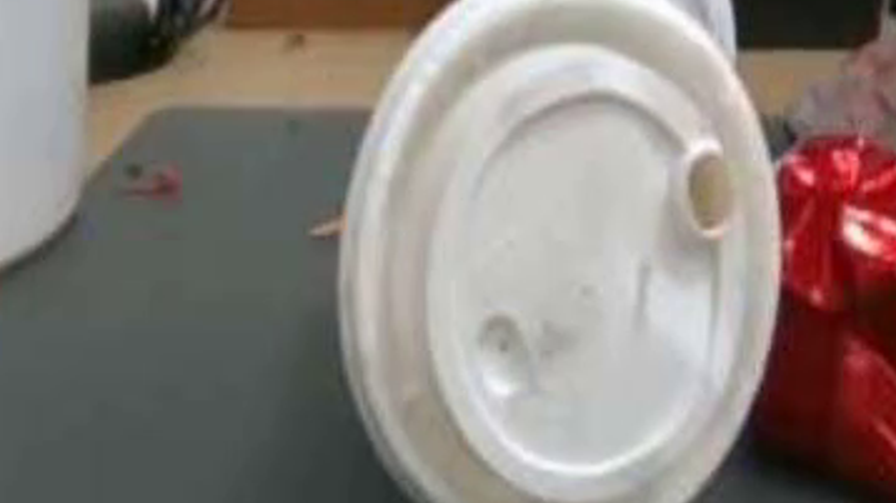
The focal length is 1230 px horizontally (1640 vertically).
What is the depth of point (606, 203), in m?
0.230
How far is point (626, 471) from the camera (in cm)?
23.8
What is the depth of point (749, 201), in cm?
23.8
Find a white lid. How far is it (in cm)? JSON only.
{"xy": [559, 248], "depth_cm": 23.0}
